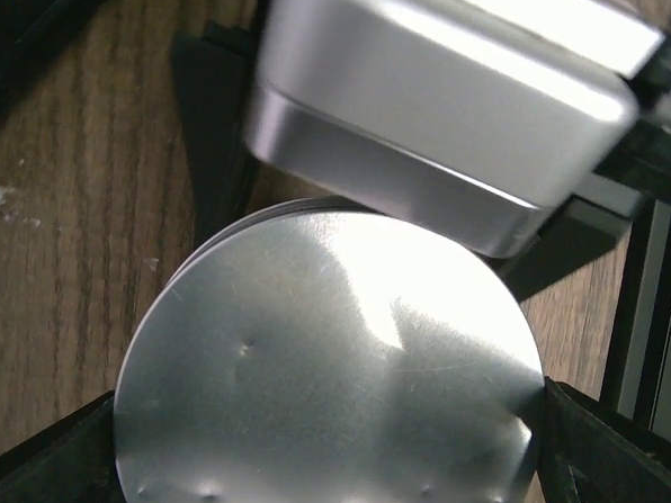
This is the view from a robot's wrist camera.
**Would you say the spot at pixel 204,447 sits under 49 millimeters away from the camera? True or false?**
false

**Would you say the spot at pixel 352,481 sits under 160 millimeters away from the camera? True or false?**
true

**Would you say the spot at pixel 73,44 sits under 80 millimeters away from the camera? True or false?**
false

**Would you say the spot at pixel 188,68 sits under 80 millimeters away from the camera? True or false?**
false

